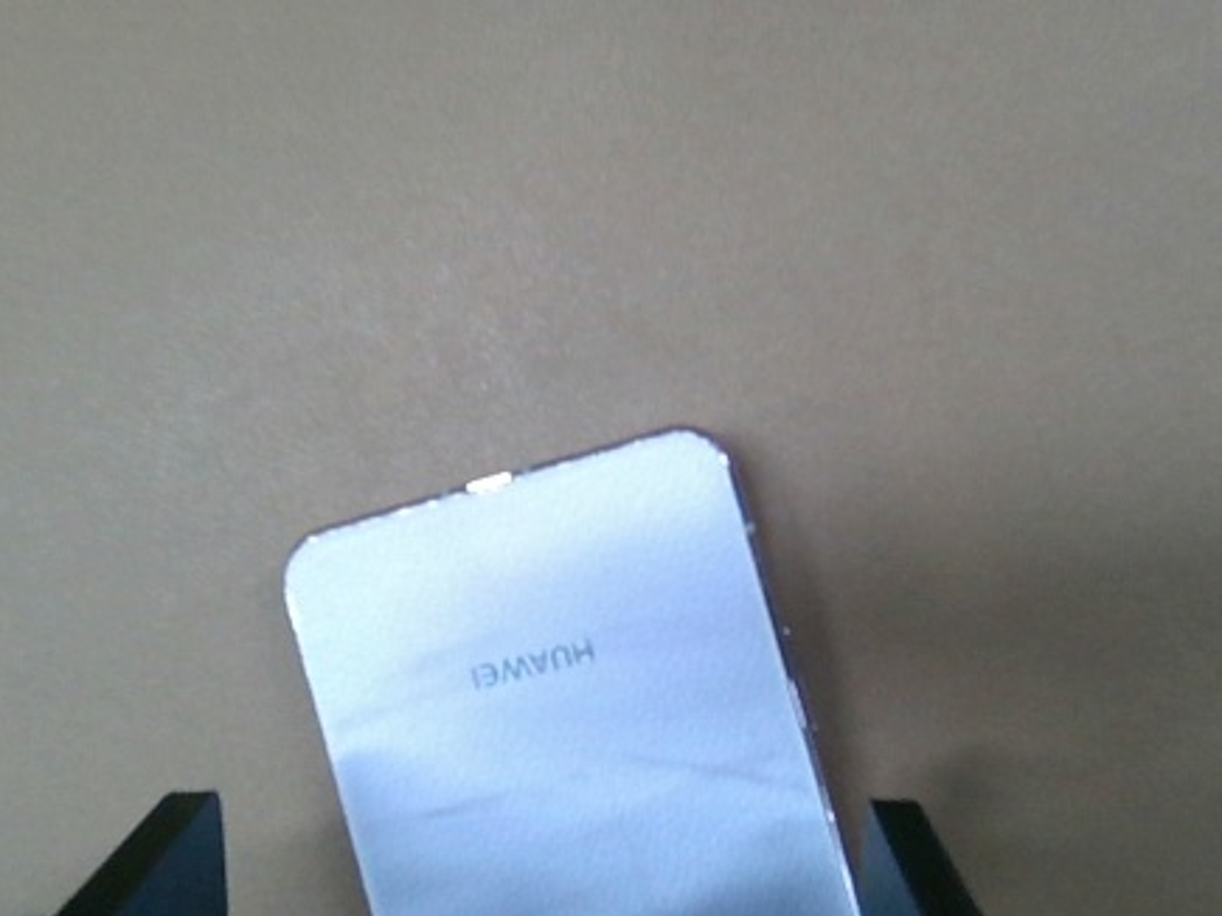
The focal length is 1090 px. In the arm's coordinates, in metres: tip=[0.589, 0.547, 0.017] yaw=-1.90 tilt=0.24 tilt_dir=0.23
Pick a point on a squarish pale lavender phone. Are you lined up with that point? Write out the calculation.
Squarish pale lavender phone: pixel (566, 737)
Where the gripper would land: (561, 815)
Offset right in the image ≈ 0.001 m
Offset up in the image ≈ 0.012 m
Image right, in the arm's axes = (cos(yaw), sin(yaw)) = (cos(-1.90), sin(-1.90)) = (-0.323, -0.946)
Image up, in the arm's axes = (-sin(yaw), cos(yaw)) = (0.946, -0.323)
Move = offset right * image right + offset up * image up = 0.001 * (-0.323, -0.946) + 0.012 * (0.946, -0.323) = (0.011, -0.005) m
Goal = tip + move = (0.589, 0.547) + (0.011, -0.005) = (0.600, 0.542) m
Length of the move = sqrt(0.011^2 + (-0.005)^2) = 0.012 m
Lined up (within 0.02 m)? 0.012 < 0.02, so yes
